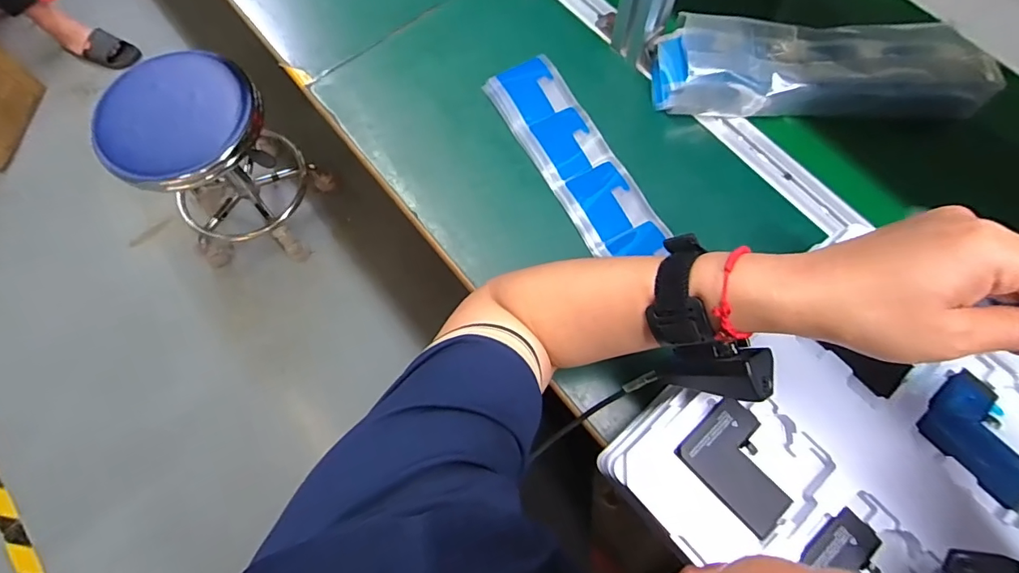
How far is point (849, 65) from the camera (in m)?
0.477
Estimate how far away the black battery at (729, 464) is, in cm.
33.6
